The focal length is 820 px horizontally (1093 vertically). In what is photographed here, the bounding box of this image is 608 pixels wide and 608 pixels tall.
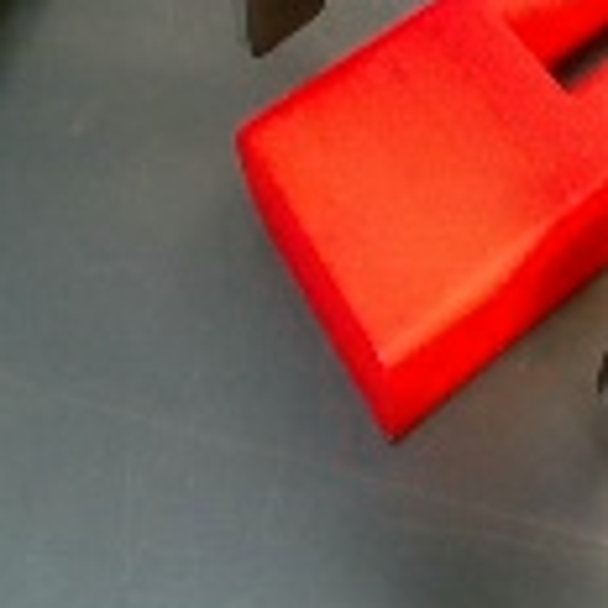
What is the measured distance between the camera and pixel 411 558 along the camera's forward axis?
5.15 inches

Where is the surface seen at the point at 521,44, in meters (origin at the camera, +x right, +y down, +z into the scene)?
(0.040, -0.036, 0.149)

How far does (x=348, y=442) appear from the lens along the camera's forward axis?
0.141m

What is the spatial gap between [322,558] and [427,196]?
0.158 feet

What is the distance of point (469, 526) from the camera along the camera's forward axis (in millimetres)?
132

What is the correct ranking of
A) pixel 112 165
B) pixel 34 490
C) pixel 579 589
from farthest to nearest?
pixel 112 165 → pixel 34 490 → pixel 579 589

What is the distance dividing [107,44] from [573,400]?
11.9 centimetres

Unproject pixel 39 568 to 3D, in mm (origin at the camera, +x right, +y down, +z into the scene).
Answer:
(-43, 33, 138)

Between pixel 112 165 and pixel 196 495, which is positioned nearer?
pixel 196 495

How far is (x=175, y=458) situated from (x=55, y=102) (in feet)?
0.244

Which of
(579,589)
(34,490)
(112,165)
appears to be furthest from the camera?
(112,165)

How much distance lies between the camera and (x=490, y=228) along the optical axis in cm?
13.2

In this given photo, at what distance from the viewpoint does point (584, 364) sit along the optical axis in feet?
0.465

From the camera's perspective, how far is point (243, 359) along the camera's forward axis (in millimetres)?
151

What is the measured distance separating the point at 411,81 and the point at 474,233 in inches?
1.19

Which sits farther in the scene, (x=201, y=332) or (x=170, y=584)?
(x=201, y=332)

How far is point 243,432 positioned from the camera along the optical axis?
14.4cm

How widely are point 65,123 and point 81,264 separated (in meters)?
0.030

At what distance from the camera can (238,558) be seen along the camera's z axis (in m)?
0.135

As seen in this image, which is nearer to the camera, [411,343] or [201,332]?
[411,343]

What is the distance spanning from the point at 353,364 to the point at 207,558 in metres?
0.034

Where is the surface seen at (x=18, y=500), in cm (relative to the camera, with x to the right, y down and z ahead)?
(-4.8, 2.5, 14.4)

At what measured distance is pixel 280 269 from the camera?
0.158m
